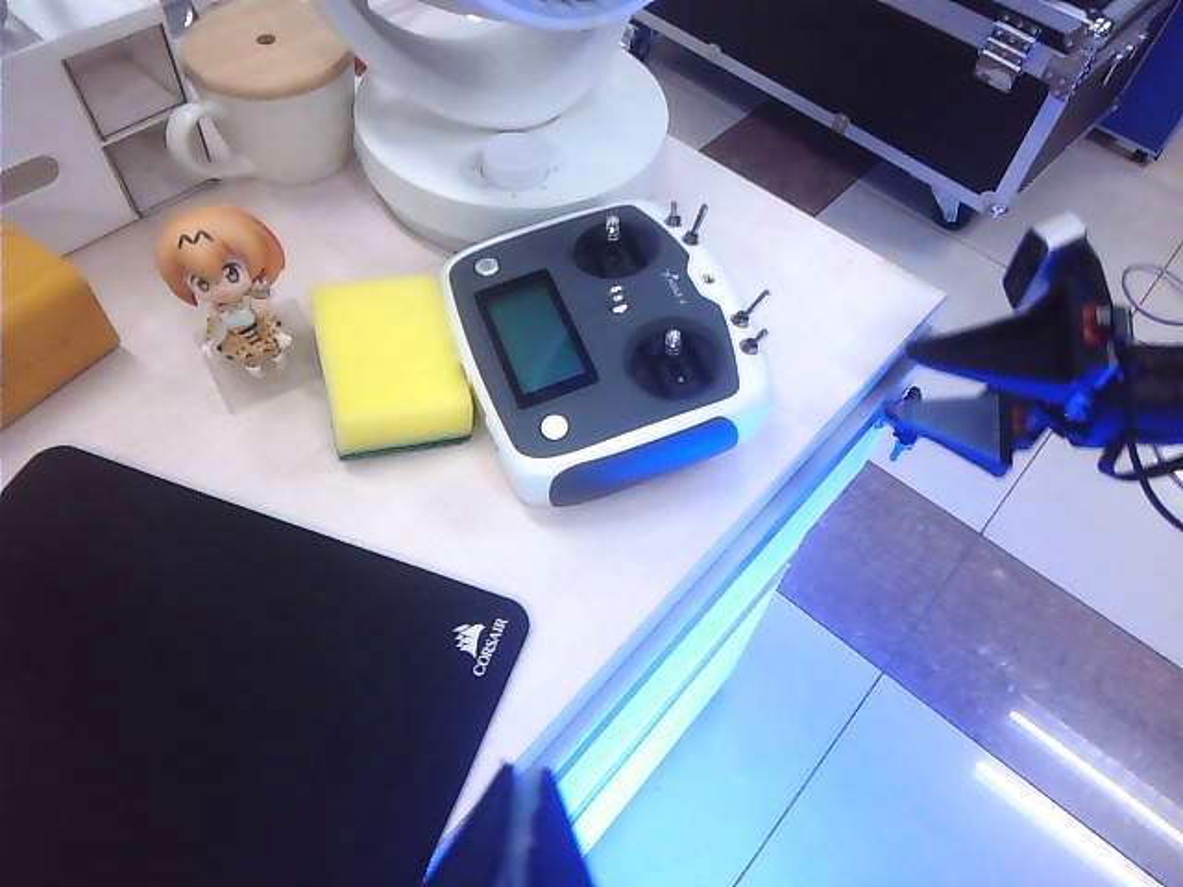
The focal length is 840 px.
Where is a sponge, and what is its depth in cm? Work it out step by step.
Position in the image: (392, 368)
Edge pixels: (324, 374), (455, 350)
Apparent span = sqrt((455 - 324)^2 + (374 - 350)^2) = 133 px
Real span: about 6.8 cm
Depth = focal length * real span / apparent span = 840 * 6.8 / 133 = 42.9 cm
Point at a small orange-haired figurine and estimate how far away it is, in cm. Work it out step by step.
Position in the image: (219, 257)
Edge pixels: (190, 209), (282, 361)
Apparent span = sqrt((282 - 190)^2 + (361 - 209)^2) = 178 px
Real span: about 9.1 cm
Depth = focal length * real span / apparent span = 840 * 9.1 / 178 = 42.9 cm
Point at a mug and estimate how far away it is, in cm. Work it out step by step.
Position in the image: (289, 139)
Edge pixels: (168, 150), (352, 119)
Apparent span = sqrt((352 - 168)^2 + (150 - 119)^2) = 187 px
Real span: about 11.3 cm
Depth = focal length * real span / apparent span = 840 * 11.3 / 187 = 50.8 cm
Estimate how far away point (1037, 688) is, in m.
1.22
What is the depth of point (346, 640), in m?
0.39
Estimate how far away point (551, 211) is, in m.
0.51
